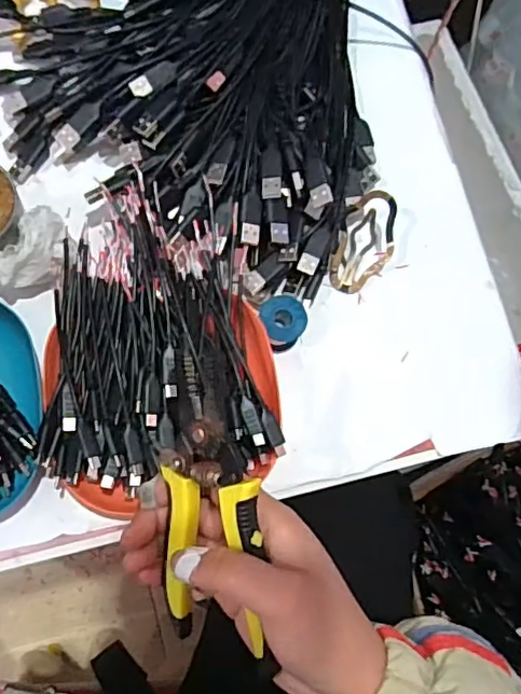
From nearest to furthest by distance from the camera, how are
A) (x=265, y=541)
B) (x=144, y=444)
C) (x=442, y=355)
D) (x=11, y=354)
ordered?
(x=265, y=541) → (x=144, y=444) → (x=11, y=354) → (x=442, y=355)

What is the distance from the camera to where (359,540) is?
1.526 feet

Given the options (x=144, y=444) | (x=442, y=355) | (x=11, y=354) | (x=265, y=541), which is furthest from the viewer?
(x=442, y=355)

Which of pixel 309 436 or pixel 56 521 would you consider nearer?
pixel 56 521

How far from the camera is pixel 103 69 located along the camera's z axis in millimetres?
419

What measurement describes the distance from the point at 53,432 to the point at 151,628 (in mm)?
591

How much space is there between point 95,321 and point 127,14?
215mm

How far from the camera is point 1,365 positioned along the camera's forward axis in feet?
1.261

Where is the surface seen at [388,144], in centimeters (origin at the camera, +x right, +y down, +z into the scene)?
(8.9, -14.1, 46.5)

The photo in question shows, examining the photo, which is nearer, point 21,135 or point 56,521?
point 56,521

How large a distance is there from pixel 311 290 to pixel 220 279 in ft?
0.225

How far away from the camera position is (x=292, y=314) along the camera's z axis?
40.0 cm

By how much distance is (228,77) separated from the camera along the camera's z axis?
42.2 centimetres

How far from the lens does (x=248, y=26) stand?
42.5 centimetres

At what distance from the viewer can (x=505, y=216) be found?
813 millimetres

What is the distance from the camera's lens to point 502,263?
830 millimetres

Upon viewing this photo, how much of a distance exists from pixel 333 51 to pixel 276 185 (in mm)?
127

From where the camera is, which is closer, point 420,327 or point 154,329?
point 154,329

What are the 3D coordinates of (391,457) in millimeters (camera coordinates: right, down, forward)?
(83, 73, 409)

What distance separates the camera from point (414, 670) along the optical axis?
0.932ft

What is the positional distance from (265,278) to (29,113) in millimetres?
193

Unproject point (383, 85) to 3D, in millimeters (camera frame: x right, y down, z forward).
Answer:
(86, -185, 474)

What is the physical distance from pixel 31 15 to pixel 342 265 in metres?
0.278
